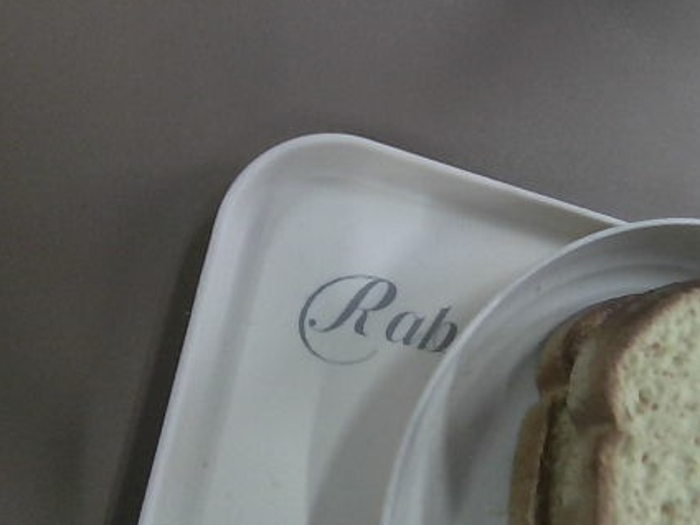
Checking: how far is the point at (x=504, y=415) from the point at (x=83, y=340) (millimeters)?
About 126 mm
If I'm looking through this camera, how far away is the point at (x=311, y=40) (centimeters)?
About 26.1 cm
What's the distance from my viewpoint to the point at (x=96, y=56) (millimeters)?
About 239 mm
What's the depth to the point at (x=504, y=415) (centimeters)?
About 23.4 cm
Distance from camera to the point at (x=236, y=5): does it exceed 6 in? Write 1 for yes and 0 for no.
1
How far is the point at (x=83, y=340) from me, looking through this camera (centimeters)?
About 22.1 cm
